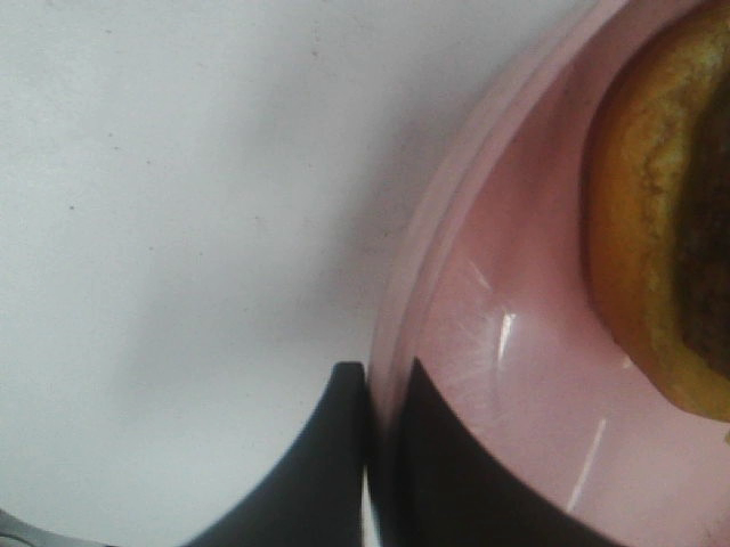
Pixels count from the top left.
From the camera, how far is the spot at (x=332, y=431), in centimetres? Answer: 8.6 centimetres
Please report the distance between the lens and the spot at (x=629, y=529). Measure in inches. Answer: 6.2 inches
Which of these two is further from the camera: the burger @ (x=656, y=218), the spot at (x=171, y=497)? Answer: the spot at (x=171, y=497)
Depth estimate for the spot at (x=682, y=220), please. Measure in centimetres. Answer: 11.9 centimetres
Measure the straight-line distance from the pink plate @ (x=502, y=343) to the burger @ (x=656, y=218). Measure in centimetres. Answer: 4.3 centimetres
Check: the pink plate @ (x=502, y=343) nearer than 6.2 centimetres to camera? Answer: no
